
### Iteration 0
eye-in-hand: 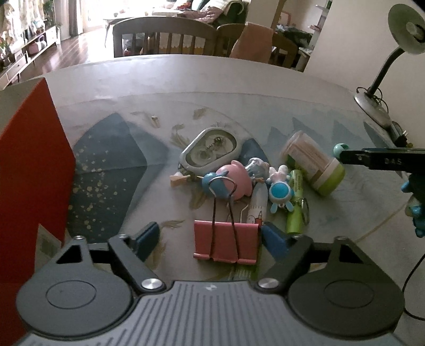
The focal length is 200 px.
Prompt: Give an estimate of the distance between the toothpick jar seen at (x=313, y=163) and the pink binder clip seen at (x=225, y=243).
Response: about 0.137 m

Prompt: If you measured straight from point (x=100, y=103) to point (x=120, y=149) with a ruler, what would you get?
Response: about 0.113 m


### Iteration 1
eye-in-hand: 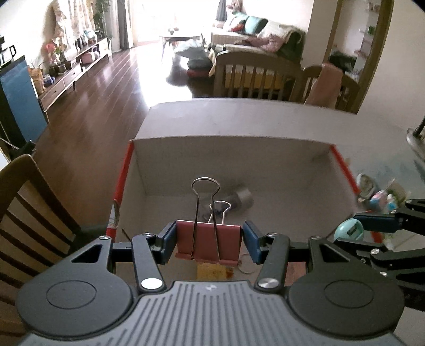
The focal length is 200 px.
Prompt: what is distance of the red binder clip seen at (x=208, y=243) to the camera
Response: about 0.140 m

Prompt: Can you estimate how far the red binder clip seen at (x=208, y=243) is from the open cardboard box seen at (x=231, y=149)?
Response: about 0.143 m

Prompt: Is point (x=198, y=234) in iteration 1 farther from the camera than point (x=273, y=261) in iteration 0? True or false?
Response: false

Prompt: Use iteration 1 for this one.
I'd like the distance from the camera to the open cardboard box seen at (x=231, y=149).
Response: about 0.252 m

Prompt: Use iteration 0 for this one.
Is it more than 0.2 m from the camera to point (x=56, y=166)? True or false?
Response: false

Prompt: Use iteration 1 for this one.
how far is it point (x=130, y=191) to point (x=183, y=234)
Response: about 0.102 m

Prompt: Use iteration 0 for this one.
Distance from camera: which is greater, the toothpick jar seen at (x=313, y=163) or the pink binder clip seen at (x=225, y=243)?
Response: the toothpick jar

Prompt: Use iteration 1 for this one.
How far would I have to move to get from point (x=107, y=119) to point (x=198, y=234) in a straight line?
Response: about 2.027 m

